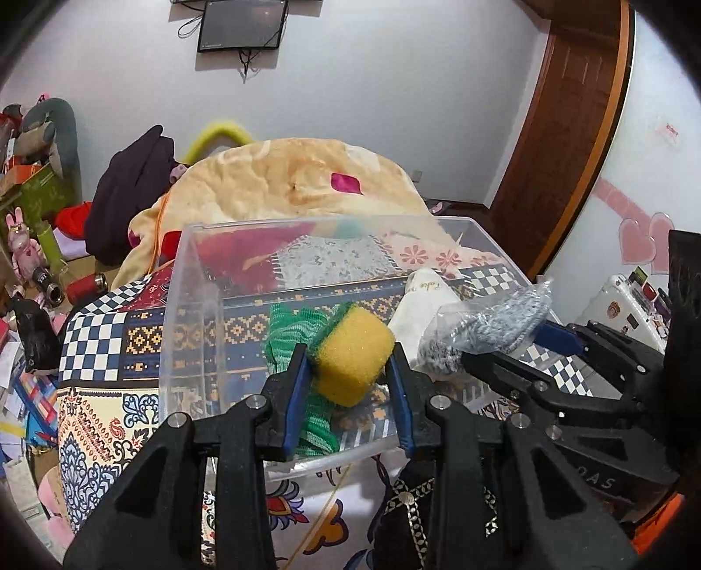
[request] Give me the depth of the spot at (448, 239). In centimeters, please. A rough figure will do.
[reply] 26
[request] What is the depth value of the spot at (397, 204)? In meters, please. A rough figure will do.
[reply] 0.70
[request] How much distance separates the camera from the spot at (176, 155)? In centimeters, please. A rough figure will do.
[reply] 110
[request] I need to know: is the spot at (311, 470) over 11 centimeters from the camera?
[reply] No
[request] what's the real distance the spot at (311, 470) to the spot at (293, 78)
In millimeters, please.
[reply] 1517
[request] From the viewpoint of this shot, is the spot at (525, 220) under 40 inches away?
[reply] No
